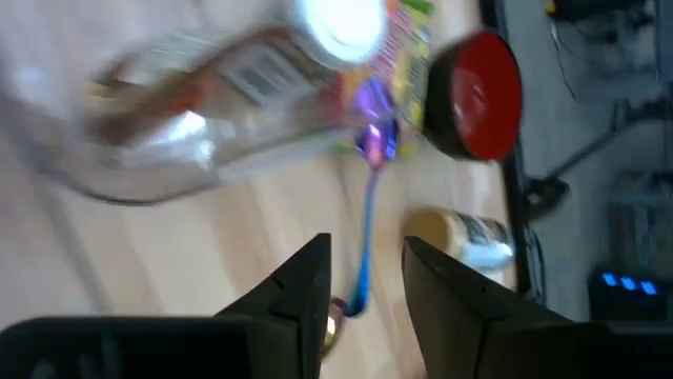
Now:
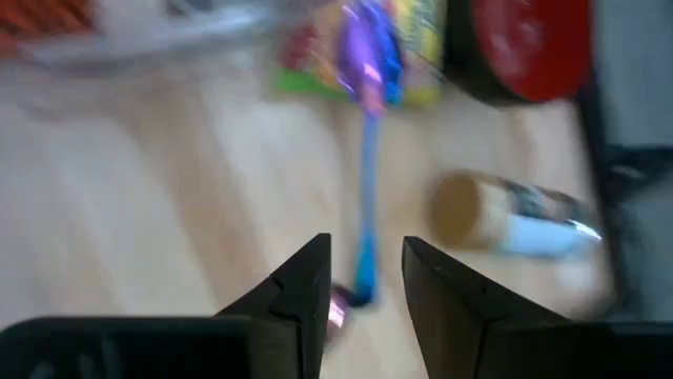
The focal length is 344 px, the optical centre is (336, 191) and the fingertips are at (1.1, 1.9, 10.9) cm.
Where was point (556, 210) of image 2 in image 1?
[491, 234]
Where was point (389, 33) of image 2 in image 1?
[389, 104]
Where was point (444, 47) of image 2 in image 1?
[424, 115]
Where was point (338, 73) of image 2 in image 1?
[351, 133]
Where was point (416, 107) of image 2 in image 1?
[403, 158]
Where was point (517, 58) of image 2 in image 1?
[470, 122]
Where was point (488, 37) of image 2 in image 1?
[452, 105]
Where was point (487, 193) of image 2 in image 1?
[448, 222]
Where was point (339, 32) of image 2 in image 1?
[353, 102]
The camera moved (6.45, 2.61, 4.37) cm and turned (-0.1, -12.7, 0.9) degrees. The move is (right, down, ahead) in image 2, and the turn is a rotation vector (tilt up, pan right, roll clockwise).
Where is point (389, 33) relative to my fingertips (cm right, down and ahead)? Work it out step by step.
In image 1: (389, 104)
Lens distortion: small
Without the rotation = (389, 104) rotated by (0.1, 12.7, -0.9) degrees = (470, 96)
Parallax in x = 470 − 389 = 81 px
Pixels from centre = 470 − 336 = 134 px
Depth = (focal length × move right − pixels from centre × move ahead) ÷ parallax = (344 × 6.45 − 134 × 4.37) ÷ 81 = (2218.8 − 585.58) ÷ 81 = 1633.22 ÷ 81 = 20.2 cm
Right of the camera = (x − centre x) × depth ÷ focal length = (389 − 336) × 20.2 ÷ 344 = 3.1 cm
Down from the camera = (y − centre y) × depth ÷ focal length = (33 − 191) × 20.2 ÷ 344 = -9.3 cm
From the fingertips = (right, down, depth) − fingertips = (3.1, -9.3, 20.2) − (1.1, 1.9, 10.9) = (2.0, -11.2, 9.3) cm
Between the fingers? no
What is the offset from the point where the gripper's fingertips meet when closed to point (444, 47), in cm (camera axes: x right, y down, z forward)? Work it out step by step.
In image 1: (424, 115)
Lens distortion: small
Without the rotation = (424, 115) rotated by (0.1, 12.7, -0.9) degrees = (510, 106)
Parallax in x = 510 − 444 = 66 px
Pixels from centre = 510 − 336 = 174 px
Depth = (focal length × move right − pixels from centre × move ahead) ÷ parallax = (344 × 6.45 − 174 × 4.37) ÷ 66 = (2218.8 − 760.38) ÷ 66 = 1458.42 ÷ 66 = 22.1 cm
Right of the camera = (x − centre x) × depth ÷ focal length = (444 − 336) × 22.1 ÷ 344 = 6.9 cm
Down from the camera = (y − centre y) × depth ÷ focal length = (47 − 191) × 22.1 ÷ 344 = -9.3 cm
From the fingertips = (right, down, depth) − fingertips = (6.9, -9.3, 22.1) − (1.1, 1.9, 10.9) = (5.8, -11.2, 11.2) cm
Between the fingers? no
